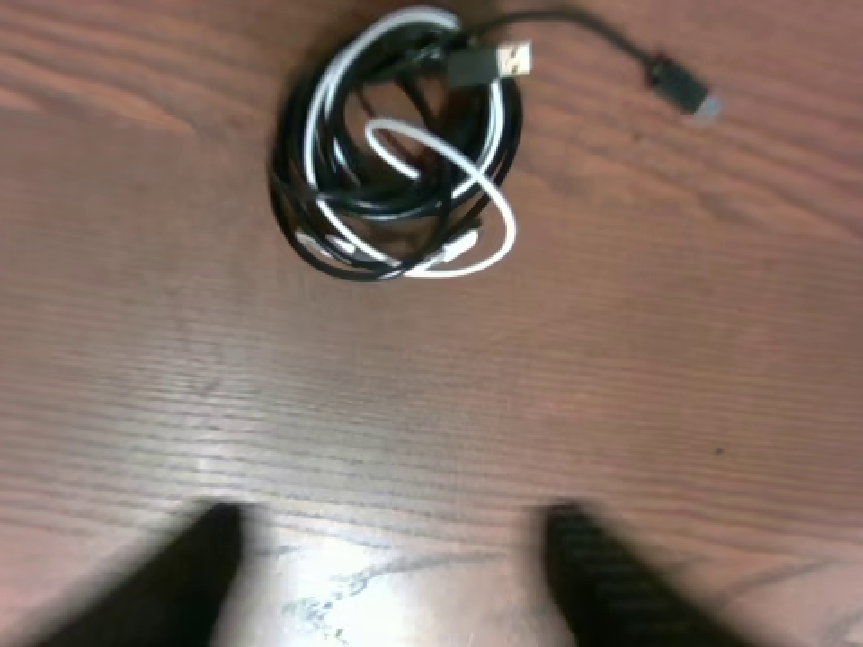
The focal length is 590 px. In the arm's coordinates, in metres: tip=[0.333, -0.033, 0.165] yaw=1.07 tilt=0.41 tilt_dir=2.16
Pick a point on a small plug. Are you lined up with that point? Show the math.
Small plug: at (680, 85)
Spot straight below the gripper: (319, 362)
Gap right in the image ≈ 0.169 m
Gap up in the image ≈ 0.129 m
Image right, in the arm's axes = (cos(yaw), sin(yaw)) = (cos(1.07), sin(1.07)) = (0.480, 0.877)
Image up, in the arm's axes = (-sin(yaw), cos(yaw)) = (-0.877, 0.480)
Move = gap right × image right + gap up × image up = 0.169 × (0.480, 0.877) + 0.129 × (-0.877, 0.480) = (-0.032, 0.210) m
Target = tip + move = (0.333, -0.033) + (-0.032, 0.210) = (0.301, 0.177) m
Distance to move = √((-0.032)² + 0.210²) = 0.212 m
Lined up (within 0.02 m)? 0.212 ≥ 0.02, so no
